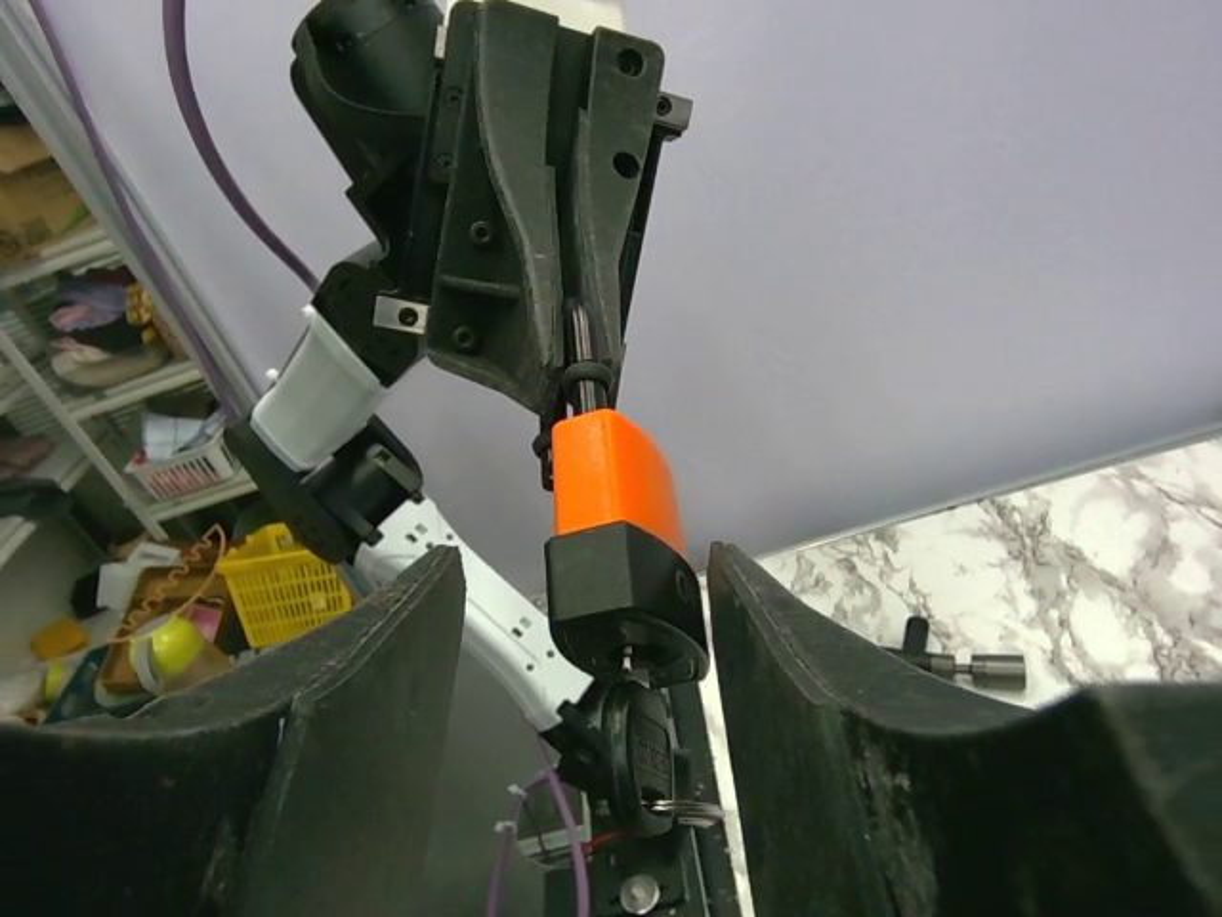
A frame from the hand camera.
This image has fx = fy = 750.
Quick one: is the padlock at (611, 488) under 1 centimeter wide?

nope

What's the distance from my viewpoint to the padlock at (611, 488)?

approximately 13.0 centimeters

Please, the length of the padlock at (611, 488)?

approximately 4.7 centimeters

